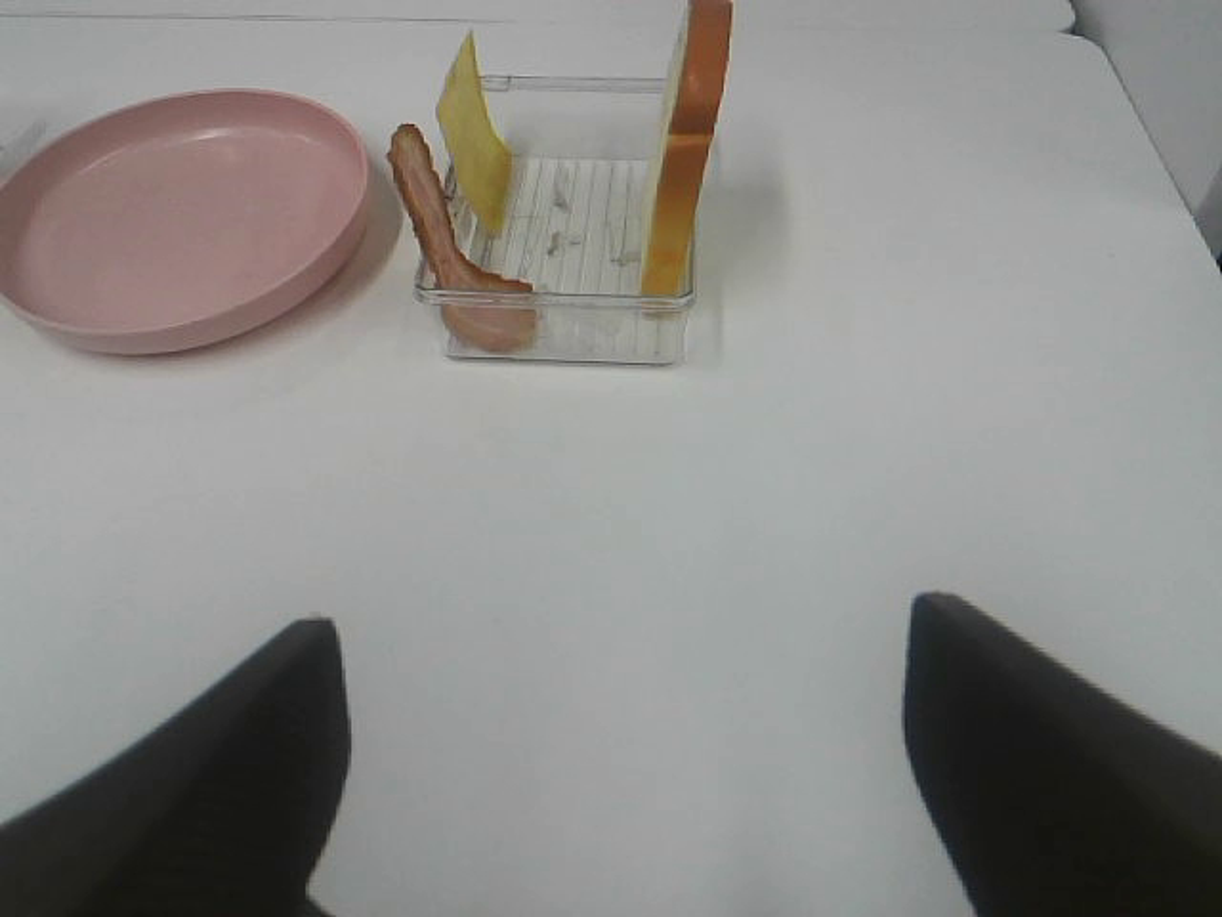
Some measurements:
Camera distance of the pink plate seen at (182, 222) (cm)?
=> Approximately 55 cm.
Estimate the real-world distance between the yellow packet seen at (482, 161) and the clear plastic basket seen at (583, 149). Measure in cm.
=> Estimated: 8 cm.
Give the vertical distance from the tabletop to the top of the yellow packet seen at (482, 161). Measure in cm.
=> Its top is 7 cm up.
